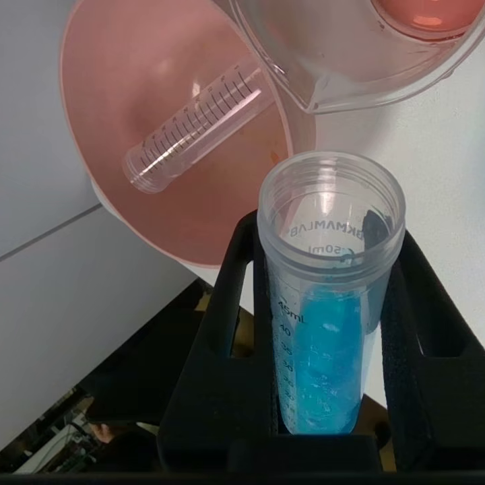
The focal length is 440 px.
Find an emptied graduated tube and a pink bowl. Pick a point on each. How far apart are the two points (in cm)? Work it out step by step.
Emptied graduated tube: at (236, 96), depth ≈ 22.6 cm
Pink bowl: at (149, 48), depth ≈ 24.7 cm
Gap in the image plane ≈ 6.2 cm
Depth gap = 24.7 - 22.6 = 2.1 cm
Straight-line distance = √(gap in the image plane² + depth gap²) = √(6.2² + 2.1²) = 6.5 cm
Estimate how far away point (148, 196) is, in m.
0.278
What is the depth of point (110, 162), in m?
0.270
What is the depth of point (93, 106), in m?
0.255
